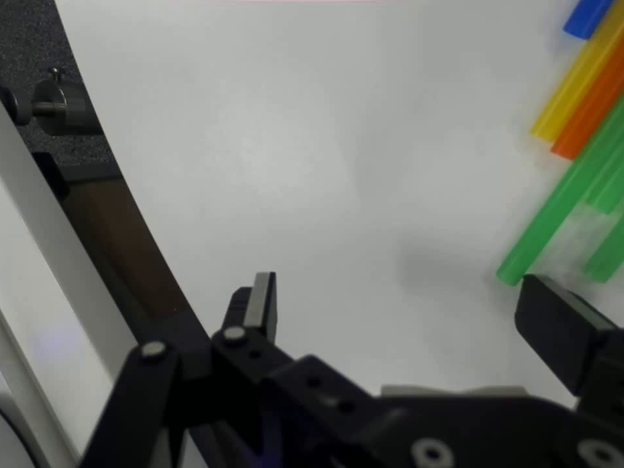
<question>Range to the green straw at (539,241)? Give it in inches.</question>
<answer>5.9</answer>
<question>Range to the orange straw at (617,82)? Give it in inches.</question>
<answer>5.1</answer>
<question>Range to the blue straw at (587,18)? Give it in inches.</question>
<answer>5.1</answer>
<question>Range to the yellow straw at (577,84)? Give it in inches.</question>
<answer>5.3</answer>
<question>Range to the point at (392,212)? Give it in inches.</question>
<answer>6.9</answer>
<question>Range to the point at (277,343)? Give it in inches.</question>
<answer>8.5</answer>
